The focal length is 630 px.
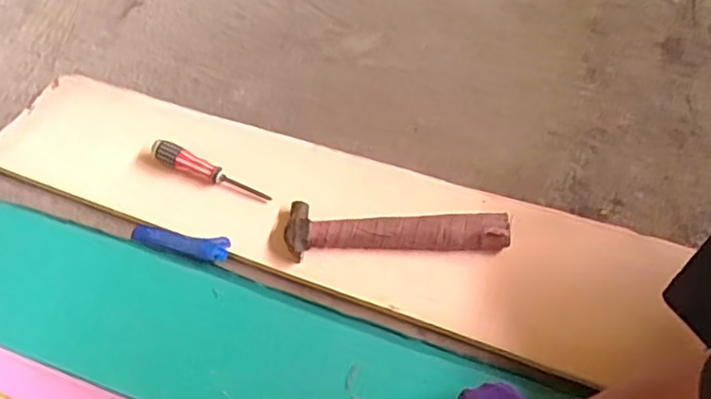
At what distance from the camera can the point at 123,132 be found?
2.761 ft

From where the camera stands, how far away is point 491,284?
695mm

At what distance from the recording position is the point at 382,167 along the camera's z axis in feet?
2.627

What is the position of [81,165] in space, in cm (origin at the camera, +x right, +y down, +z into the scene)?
(-36.3, -4.5, 83.5)

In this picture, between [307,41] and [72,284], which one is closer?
[72,284]

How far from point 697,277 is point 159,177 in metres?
0.627

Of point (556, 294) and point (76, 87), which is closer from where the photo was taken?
point (556, 294)

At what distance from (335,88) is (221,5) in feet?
0.882

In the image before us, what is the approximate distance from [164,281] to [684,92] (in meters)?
0.725

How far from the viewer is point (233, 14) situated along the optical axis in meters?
0.987

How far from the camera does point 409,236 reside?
71.9cm

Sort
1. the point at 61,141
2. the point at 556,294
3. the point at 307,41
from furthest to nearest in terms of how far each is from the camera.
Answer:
1. the point at 307,41
2. the point at 61,141
3. the point at 556,294

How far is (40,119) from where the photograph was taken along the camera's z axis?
33.96 inches

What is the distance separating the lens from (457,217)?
717mm

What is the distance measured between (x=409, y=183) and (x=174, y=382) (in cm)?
35.6

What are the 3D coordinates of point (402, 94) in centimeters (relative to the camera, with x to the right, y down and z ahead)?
(6.5, -14.6, 87.6)

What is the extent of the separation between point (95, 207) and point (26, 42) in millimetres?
366

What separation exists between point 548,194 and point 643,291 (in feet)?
0.530

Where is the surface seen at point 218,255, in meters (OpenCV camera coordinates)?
(-0.159, 0.065, 0.732)

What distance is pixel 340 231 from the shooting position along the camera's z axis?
727 millimetres

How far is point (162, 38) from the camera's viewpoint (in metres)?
0.971

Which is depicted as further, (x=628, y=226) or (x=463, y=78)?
(x=463, y=78)

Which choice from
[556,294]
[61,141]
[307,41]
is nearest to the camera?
[556,294]
